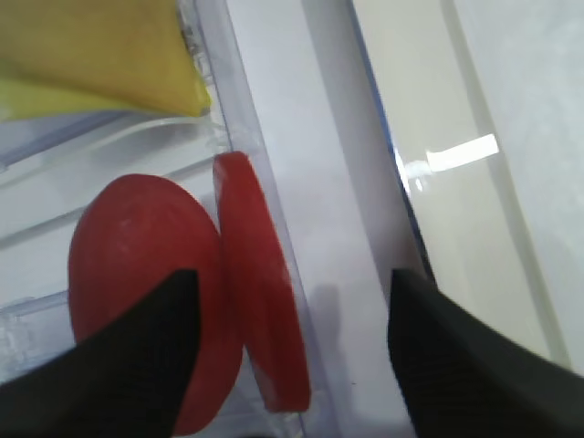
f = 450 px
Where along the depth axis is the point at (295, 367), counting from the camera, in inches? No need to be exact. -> 5 inches
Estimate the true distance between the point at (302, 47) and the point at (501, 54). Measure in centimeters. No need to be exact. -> 8 centimeters
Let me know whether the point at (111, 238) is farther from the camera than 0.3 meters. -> no
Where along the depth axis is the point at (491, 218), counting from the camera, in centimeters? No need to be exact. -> 16 centimeters
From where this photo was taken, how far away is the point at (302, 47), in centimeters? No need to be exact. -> 19 centimeters
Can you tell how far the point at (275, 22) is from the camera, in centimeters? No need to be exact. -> 19 centimeters
